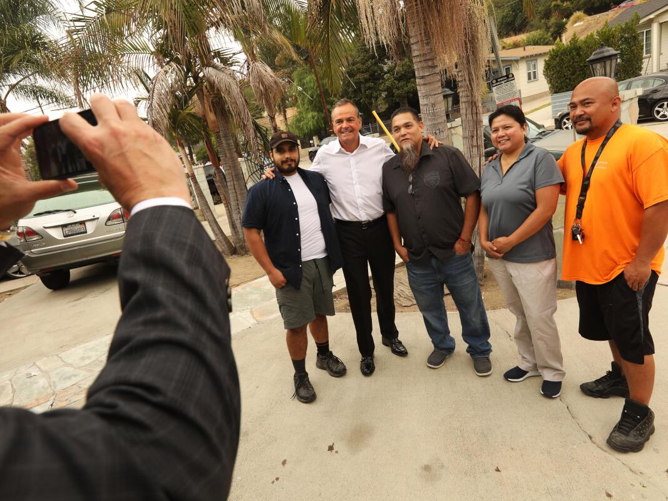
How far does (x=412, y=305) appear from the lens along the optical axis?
4.54m

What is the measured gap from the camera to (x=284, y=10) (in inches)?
240

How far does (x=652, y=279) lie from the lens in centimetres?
223

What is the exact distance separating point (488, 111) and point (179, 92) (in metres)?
14.9

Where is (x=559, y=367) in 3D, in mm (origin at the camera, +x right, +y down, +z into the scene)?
(1561, 813, 2759)

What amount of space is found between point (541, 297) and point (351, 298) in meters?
1.48

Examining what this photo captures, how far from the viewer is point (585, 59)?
70.6ft

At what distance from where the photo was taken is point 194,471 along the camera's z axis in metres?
0.59

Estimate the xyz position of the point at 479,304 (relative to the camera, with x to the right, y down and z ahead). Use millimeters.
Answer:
(1197, 439, 3268)

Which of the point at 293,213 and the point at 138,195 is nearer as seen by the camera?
the point at 138,195

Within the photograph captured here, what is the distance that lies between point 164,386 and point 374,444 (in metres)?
2.26

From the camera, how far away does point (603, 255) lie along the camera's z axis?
230 cm

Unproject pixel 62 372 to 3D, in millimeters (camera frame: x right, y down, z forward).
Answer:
(-2731, 1234, 4031)

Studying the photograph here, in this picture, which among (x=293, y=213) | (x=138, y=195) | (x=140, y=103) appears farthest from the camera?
(x=140, y=103)

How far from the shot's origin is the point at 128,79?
20.9ft

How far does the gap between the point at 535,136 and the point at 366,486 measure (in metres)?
9.32

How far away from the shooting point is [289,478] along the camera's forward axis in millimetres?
2393

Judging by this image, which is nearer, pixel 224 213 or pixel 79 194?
pixel 79 194

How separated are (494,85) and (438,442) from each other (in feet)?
18.6

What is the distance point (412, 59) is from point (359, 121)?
1.50 meters

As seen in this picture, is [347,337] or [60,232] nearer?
[347,337]

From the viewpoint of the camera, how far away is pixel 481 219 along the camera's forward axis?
307 centimetres

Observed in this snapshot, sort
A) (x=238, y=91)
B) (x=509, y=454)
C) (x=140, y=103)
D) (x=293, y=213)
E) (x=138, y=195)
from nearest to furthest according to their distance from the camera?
(x=138, y=195)
(x=509, y=454)
(x=293, y=213)
(x=238, y=91)
(x=140, y=103)
